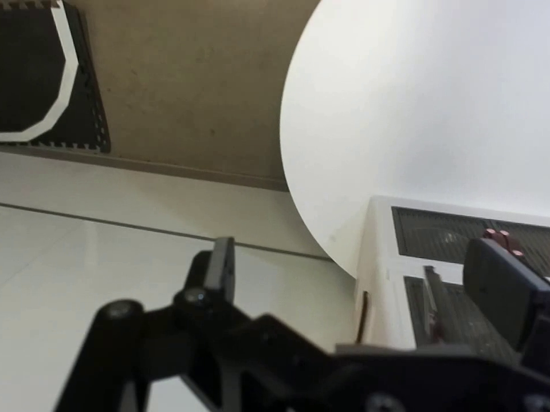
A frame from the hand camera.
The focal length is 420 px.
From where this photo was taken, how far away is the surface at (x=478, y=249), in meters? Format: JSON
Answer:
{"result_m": 0.153}
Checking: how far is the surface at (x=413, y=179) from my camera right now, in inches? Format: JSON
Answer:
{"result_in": 36.6}
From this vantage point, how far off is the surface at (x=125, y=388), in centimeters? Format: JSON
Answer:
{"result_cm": 8.3}
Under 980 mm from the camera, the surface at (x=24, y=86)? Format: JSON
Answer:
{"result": false}
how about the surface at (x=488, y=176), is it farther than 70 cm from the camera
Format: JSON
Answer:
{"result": true}
